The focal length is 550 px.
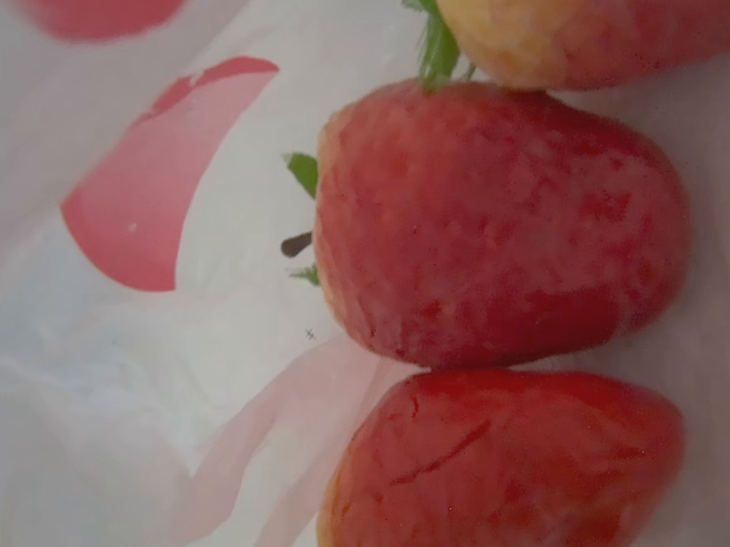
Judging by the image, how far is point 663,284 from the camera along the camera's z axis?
0.272ft

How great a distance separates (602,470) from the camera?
0.256 ft

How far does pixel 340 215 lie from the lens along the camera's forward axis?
85mm

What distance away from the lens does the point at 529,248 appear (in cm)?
7.8

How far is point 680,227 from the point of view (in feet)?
0.270

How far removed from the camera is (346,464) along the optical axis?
91 mm

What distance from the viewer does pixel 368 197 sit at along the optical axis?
3.21 inches

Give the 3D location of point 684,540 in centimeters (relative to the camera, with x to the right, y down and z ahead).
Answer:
(5.6, 4.4, 9.5)

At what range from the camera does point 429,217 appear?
78 mm

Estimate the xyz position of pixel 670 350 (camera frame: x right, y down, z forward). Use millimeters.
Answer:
(53, 13, 95)

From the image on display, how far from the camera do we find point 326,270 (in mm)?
89

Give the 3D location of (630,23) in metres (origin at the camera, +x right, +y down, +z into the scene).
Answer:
(0.032, -0.028, 0.066)
